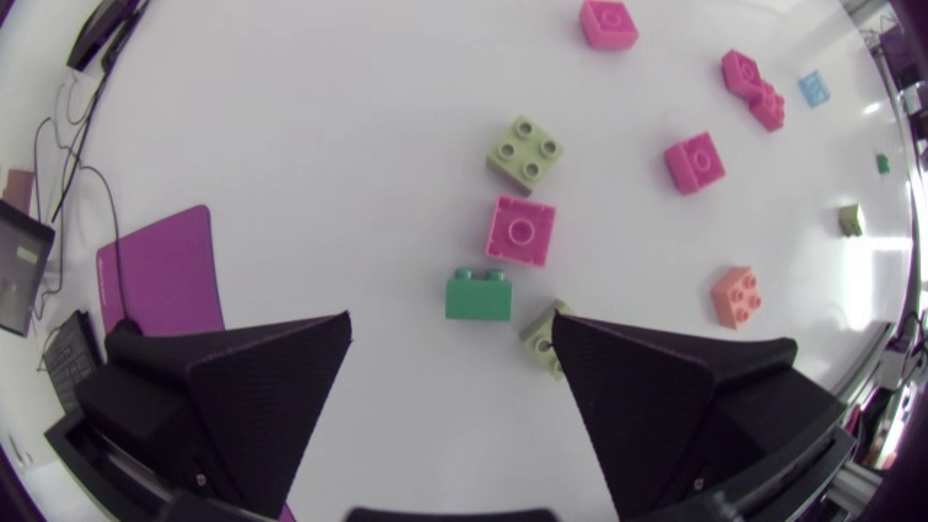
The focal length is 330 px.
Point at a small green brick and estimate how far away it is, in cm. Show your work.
Pixel: (527, 151)
Edges: (502, 138), (547, 172)
Apparent size = sqrt((547 - 502)**2 + (172 - 138)**2) = 56 px
Physical size ~ 2.9 cm
Depth = focal length * physical size / apparent size = 330 * 2.9 / 56 = 17.1 cm
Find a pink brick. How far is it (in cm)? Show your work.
Pixel: (524, 218)
Edges: (514, 260), (527, 200)
Apparent size = sqrt((527 - 514)**2 + (260 - 200)**2) = 61 px
Physical size ~ 3.1 cm
Depth = focal length * physical size / apparent size = 330 * 3.1 / 61 = 16.8 cm
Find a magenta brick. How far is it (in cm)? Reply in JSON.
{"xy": [693, 161], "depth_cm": 15.7}
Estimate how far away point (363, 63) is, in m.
0.20
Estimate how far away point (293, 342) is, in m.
0.07
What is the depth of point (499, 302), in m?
0.15
